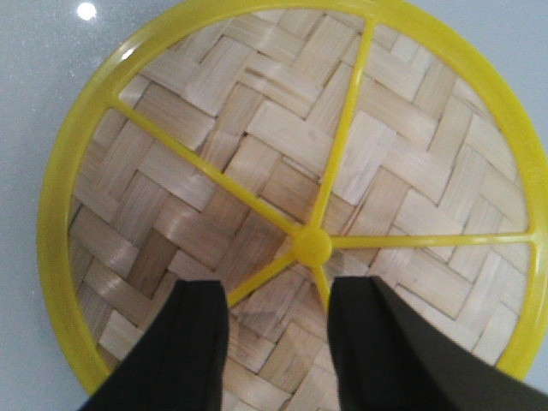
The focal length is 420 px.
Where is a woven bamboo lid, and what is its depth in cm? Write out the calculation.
Position in the image: (202, 180)
Endpoints: (71, 209), (527, 209)
Apparent span = 527 - 71 = 456 px
True span: about 18.9 cm
Depth = focal length * true span / apparent span = 420 * 18.9 / 456 = 17.4 cm
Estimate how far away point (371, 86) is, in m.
0.170
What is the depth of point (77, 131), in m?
0.173
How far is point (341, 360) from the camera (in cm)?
9.7
